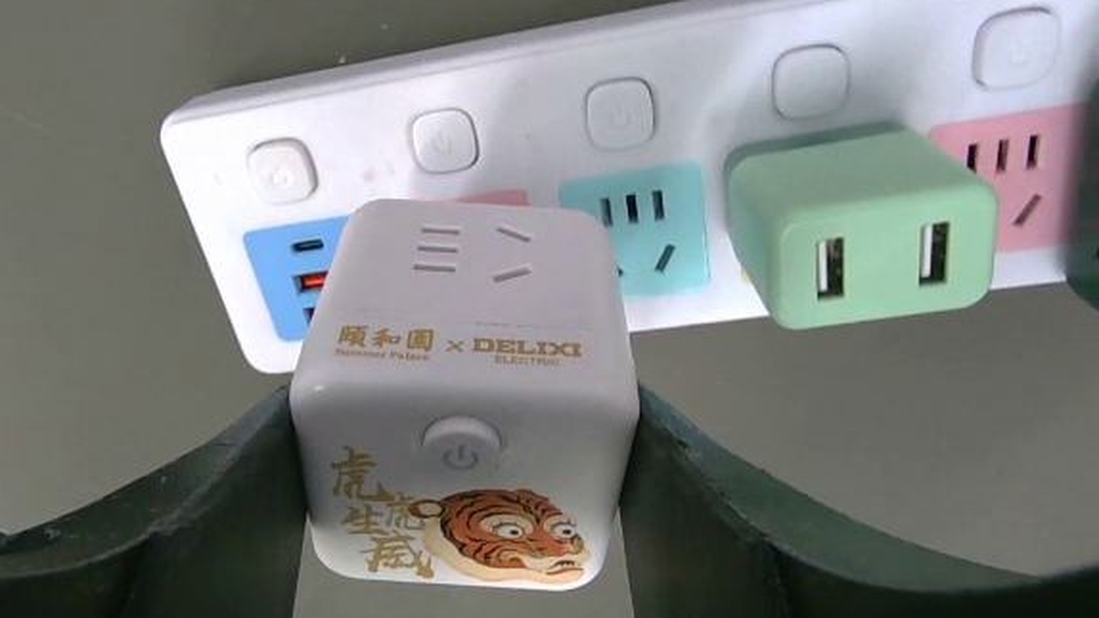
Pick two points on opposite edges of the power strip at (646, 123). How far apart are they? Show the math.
True size ~ 7.8 cm
Edge pixels: (626, 14), (684, 324)
Size in the image = sqrt((684 - 626)**2 + (324 - 14)**2) = 315 px
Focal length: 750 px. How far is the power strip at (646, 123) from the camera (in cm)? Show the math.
Distance from the camera = focal length * true size / size in the image = 750 * 7.8 / 315 = 18.6 cm
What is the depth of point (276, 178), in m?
0.187
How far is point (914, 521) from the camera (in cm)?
25.5
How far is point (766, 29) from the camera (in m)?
0.160
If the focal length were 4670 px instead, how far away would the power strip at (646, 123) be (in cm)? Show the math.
Distance from the camera = focal length * true size / size in the image = 4670 * 7.8 / 315 = 115.6 cm
